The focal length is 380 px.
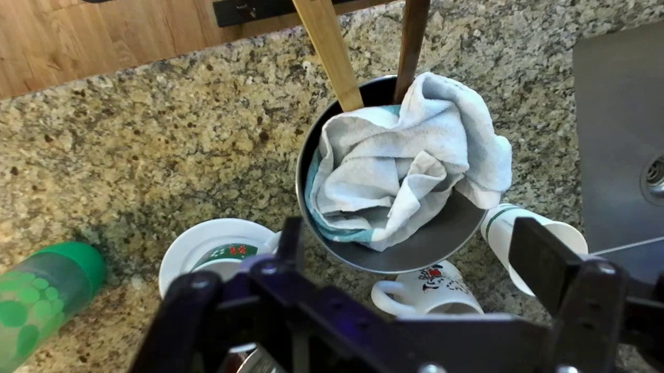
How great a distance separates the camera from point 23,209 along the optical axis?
490 mm

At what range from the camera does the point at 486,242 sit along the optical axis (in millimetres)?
532

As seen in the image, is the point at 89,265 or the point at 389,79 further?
the point at 89,265

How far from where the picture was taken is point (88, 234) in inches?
19.74

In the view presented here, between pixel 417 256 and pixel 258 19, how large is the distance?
105.9cm

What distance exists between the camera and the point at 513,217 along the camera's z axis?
1.519 feet

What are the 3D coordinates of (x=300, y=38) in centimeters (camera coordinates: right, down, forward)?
(-3.7, -17.3, 45.0)

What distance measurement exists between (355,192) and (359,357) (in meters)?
0.302

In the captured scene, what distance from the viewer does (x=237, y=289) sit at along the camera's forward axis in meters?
0.113

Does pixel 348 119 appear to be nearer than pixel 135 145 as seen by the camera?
Yes

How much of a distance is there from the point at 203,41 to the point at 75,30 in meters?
0.386

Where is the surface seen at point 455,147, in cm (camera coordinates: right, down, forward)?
(11.3, -3.5, 35.3)

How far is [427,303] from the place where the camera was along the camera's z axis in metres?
0.434

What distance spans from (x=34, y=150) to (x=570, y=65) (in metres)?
0.665

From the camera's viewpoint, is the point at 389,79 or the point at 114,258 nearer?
the point at 389,79

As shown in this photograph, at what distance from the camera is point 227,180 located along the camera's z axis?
49.2 centimetres

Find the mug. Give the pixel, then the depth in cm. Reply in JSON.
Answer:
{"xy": [433, 287], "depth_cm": 46.3}

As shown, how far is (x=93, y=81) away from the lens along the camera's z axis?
1.499ft
